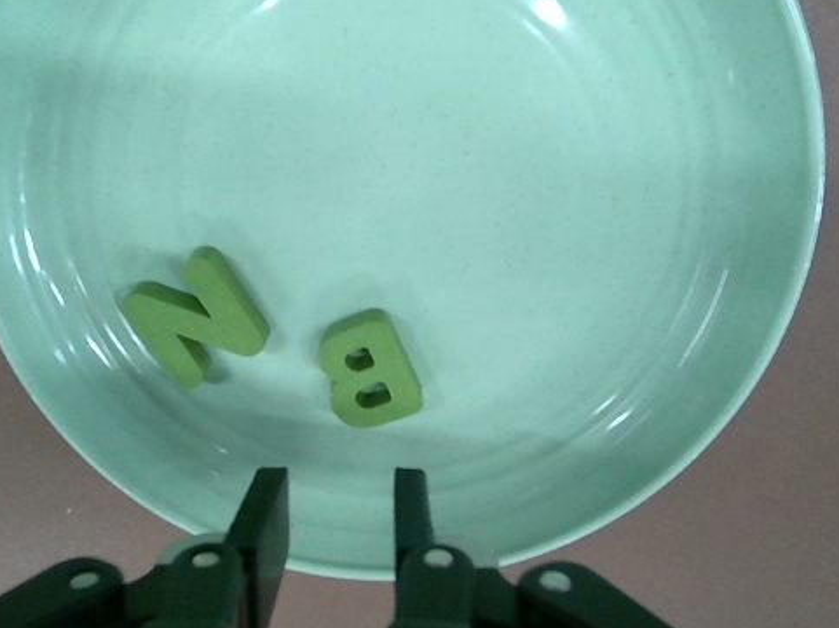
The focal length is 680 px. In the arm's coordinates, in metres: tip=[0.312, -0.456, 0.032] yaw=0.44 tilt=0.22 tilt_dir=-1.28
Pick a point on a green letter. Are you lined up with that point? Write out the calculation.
Green letter: at (377, 388)
Where the gripper would land: (349, 453)
Error right in the picture: about 0.009 m
Error up in the picture: about 0.021 m
Picture right, in the arm's axes = (cos(yaw), sin(yaw)) = (cos(0.44), sin(0.44)) = (0.905, 0.426)
Picture up, in the arm's axes = (-sin(yaw), cos(yaw)) = (-0.426, 0.905)
Move = error right * picture right + error up * picture up = 0.009 * (0.905, 0.426) + 0.021 * (-0.426, 0.905) = (-0.001, 0.023) m
New position = tip + move = (0.312, -0.456) + (-0.001, 0.023) = (0.311, -0.433) m
Length of the move = sqrt((-0.001)^2 + 0.023^2) = 0.023 m
Lined up (within 0.02 m)? 0.023 >= 0.02, so no
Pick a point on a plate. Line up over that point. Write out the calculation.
Plate: at (489, 103)
Where the gripper would land: (349, 453)
Error right in the picture: about 0.037 m
Error up in the picture: about 0.098 m
Picture right, in the arm's axes = (cos(yaw), sin(yaw)) = (cos(0.44), sin(0.44)) = (0.905, 0.426)
Picture up, in the arm's axes = (-sin(yaw), cos(yaw)) = (-0.426, 0.905)
Move = error right * picture right + error up * picture up = 0.037 * (0.905, 0.426) + 0.098 * (-0.426, 0.905) = (-0.008, 0.104) m
New position = tip + move = (0.312, -0.456) + (-0.008, 0.104) = (0.304, -0.352) m
Length of the move = sqrt((-0.008)^2 + 0.104^2) = 0.104 m
Lined up to begin with (within 0.02 m)? 0.104 >= 0.02, so no
